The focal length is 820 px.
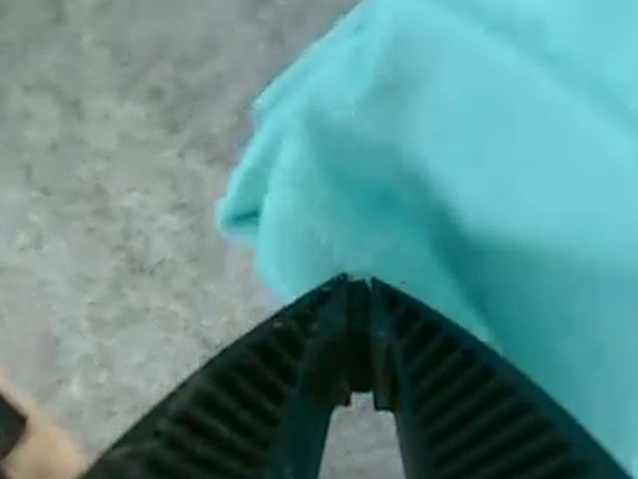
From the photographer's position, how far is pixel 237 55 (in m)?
0.13

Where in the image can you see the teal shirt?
(637, 154)

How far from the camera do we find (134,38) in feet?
0.44

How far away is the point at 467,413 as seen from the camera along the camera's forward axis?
10.1cm

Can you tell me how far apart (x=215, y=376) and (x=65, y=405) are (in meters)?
0.10

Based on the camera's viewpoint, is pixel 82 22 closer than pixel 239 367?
No

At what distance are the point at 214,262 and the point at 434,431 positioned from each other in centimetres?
7.1

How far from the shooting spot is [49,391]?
7.58 inches

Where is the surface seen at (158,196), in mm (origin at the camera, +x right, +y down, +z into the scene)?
(-29, -8, 153)

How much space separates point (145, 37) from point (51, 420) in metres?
0.10

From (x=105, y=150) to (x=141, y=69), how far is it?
1.9 centimetres

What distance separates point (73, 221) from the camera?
0.16m

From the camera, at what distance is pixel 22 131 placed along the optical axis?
0.497 feet

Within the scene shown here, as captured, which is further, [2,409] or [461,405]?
[2,409]

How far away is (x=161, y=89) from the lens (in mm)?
140

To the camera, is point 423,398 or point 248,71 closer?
point 423,398

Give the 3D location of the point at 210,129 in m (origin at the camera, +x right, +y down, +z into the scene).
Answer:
(-0.018, -0.019, 0.142)

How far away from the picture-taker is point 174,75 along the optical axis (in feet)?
0.45
